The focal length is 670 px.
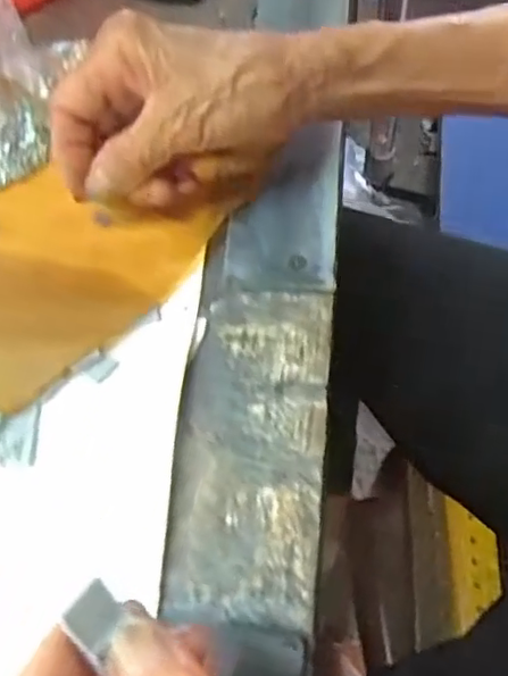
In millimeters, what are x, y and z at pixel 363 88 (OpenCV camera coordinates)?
(47, -109, 284)

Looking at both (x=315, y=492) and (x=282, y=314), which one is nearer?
(x=315, y=492)

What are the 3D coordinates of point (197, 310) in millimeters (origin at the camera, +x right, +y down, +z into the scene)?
(-25, -12, 303)

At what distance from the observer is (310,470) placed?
267 mm

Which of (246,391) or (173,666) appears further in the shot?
(246,391)

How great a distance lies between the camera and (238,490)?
26.7 centimetres

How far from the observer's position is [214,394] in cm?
28.6

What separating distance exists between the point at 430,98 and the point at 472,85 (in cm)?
1.9

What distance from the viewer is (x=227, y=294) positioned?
12.05 inches

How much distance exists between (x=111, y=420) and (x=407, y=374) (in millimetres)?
243

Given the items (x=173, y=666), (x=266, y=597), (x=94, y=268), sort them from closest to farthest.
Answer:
(x=173, y=666) → (x=266, y=597) → (x=94, y=268)

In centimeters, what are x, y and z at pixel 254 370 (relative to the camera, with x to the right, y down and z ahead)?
(0.0, 1.4, 29.0)

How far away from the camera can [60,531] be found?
0.263 meters

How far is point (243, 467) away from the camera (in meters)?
0.270

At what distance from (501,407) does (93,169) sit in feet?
0.984

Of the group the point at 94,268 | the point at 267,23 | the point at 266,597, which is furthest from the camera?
the point at 267,23

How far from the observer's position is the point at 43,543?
0.862 ft

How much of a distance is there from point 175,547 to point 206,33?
206mm

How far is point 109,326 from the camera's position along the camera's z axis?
0.985 ft

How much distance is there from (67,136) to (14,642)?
0.662 ft

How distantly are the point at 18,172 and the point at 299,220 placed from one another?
0.488 feet

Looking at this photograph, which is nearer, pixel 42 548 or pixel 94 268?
pixel 42 548

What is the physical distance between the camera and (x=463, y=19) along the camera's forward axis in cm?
28.0
